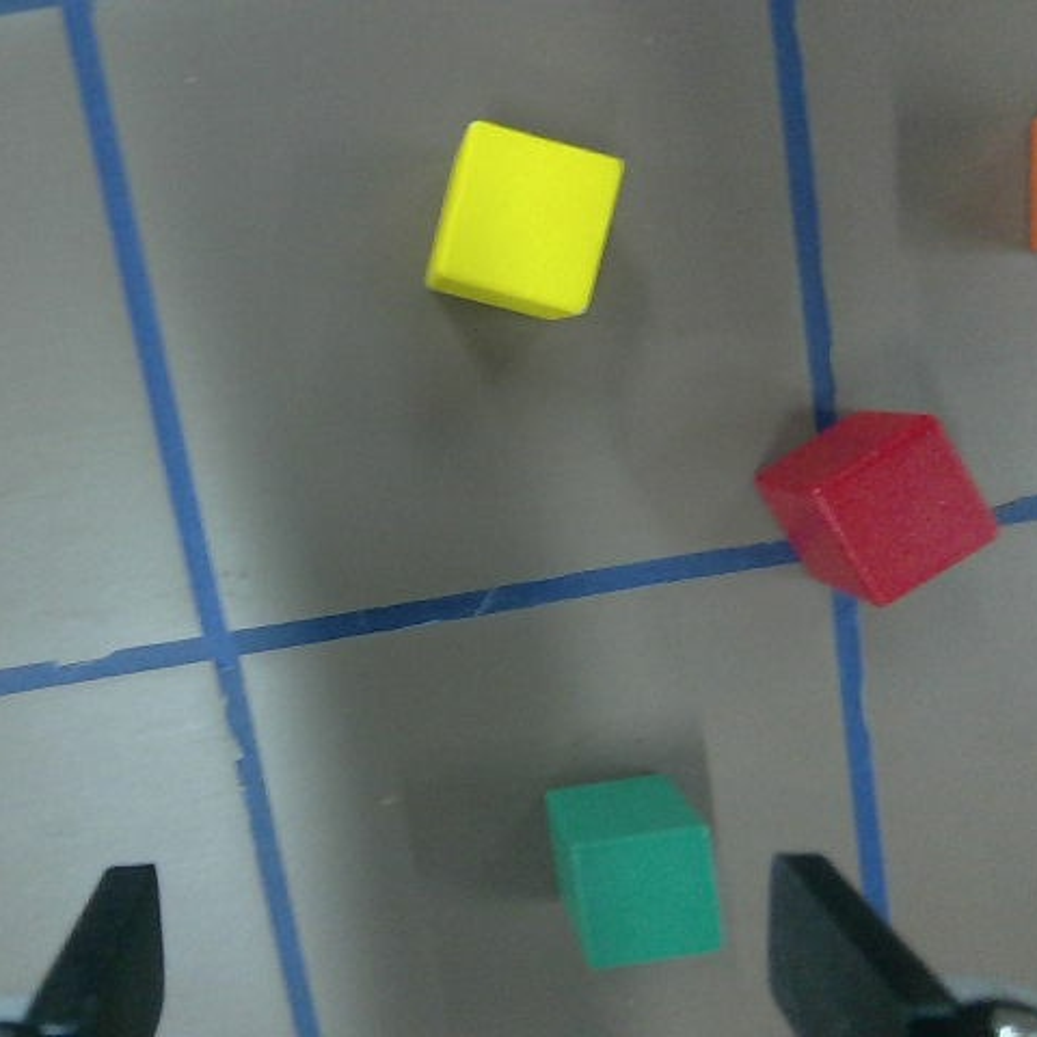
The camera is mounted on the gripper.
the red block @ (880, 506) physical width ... 2.5 inches
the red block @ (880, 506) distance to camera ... 13.1 inches
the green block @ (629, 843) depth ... 13.7 inches
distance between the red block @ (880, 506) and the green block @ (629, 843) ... 5.6 inches
